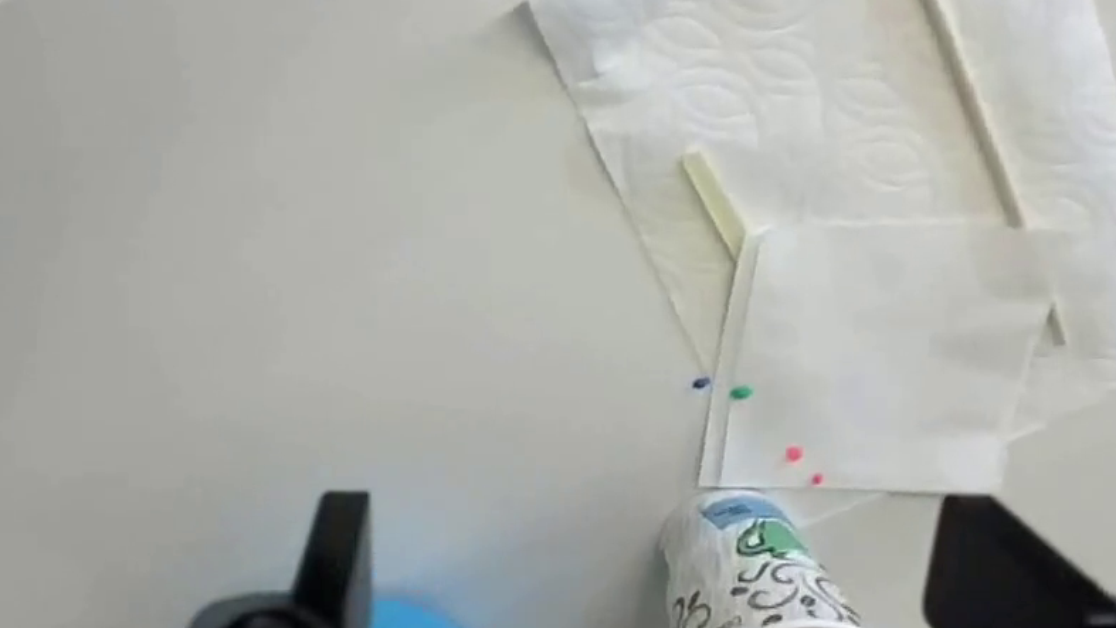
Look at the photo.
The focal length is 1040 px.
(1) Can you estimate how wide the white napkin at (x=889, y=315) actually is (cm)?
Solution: 12.8cm
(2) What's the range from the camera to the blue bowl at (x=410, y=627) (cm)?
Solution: 46.3cm
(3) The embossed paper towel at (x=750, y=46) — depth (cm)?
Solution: 37.9cm
